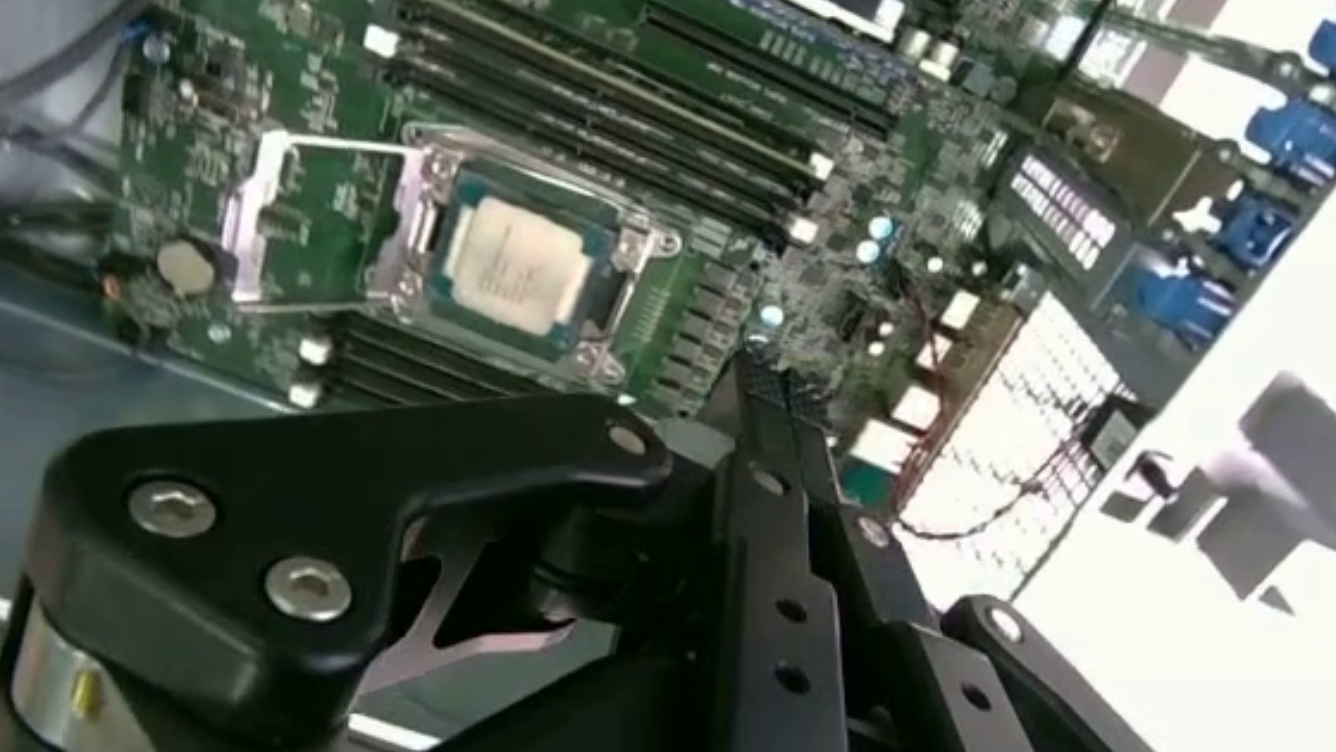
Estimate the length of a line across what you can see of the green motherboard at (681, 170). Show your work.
Physical size ≈ 30.5 cm
Opposite edges: (122, 170), (991, 170)
Size in the image = 991 − 122 = 869 px
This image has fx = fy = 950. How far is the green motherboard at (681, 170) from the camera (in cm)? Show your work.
Depth = focal length × physical size ÷ size in the image = 950 × 30.5 ÷ 869 = 33.3 cm
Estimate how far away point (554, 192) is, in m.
0.331
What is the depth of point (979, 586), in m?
0.262
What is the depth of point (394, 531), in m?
0.082
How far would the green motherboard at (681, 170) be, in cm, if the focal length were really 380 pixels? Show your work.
Depth = focal length × physical size ÷ size in the image = 380 × 30.5 ÷ 869 = 13.3 cm
